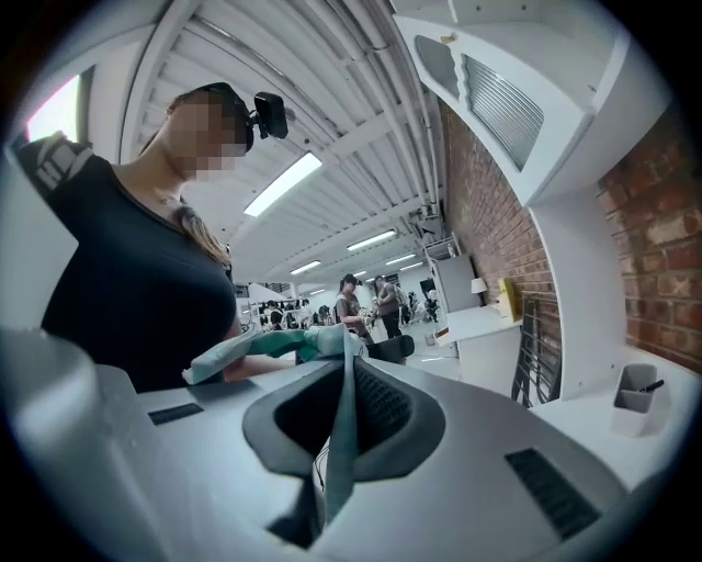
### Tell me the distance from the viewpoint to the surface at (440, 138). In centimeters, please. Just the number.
137.4

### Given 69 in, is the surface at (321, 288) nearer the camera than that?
No.

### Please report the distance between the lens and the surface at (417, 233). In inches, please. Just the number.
147.0

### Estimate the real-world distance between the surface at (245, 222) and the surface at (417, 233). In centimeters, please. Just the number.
363.6

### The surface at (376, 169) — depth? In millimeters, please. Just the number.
2219

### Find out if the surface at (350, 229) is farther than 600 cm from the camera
No.

